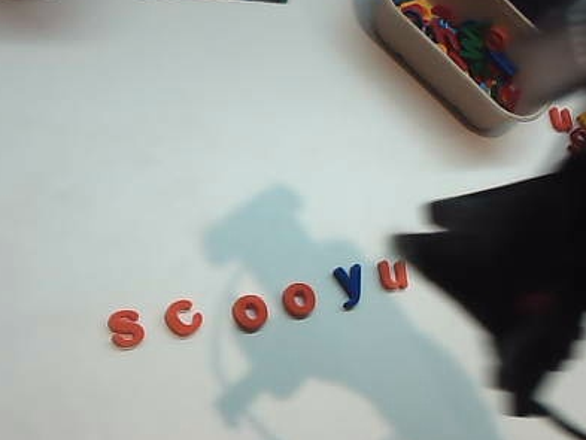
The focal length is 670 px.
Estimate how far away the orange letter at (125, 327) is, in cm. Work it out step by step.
Real span ≈ 2.5 cm
Edge pixels: (120, 310), (131, 347)
Span in pixels = √((131 - 120)² + (347 - 310)²) = 39 px
Distance = focal length × real span / span in pixels = 670 × 2.5 / 39 = 42.9 cm
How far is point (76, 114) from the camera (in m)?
0.47
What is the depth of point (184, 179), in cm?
48.8
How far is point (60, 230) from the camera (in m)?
0.44
